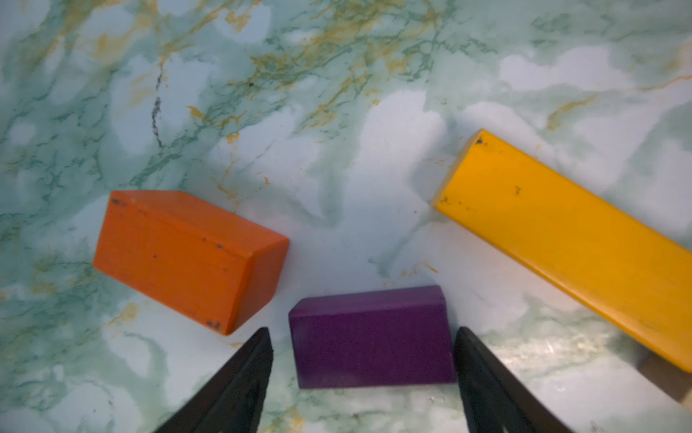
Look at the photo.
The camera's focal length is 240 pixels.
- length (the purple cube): 59 mm
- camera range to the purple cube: 89 mm
